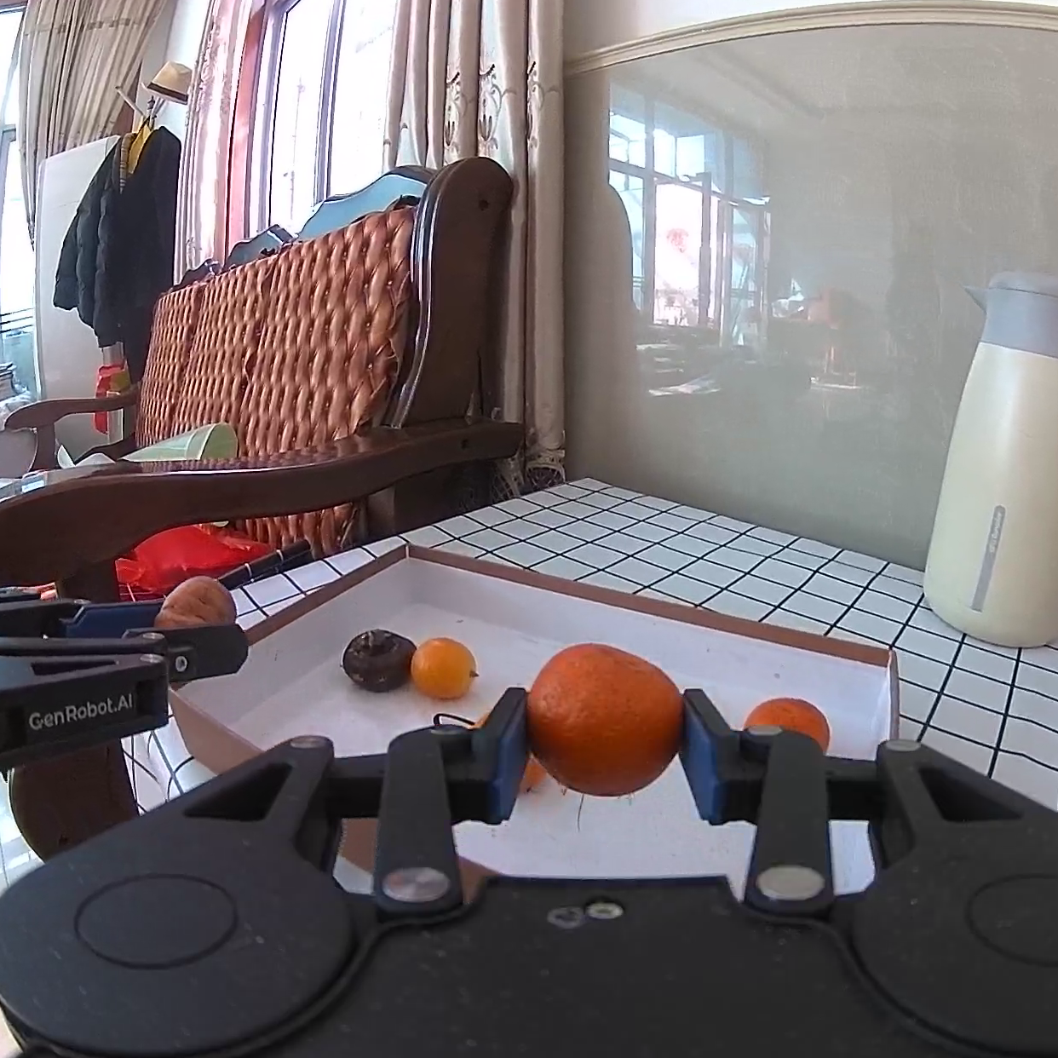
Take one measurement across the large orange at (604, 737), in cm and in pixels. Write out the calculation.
Real span ~ 3.2 cm
Edges: (604, 645), (604, 796)
Span in the image = 796 - 645 = 151 px
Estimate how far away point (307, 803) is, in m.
0.070
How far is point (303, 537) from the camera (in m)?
0.791
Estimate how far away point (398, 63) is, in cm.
71.5
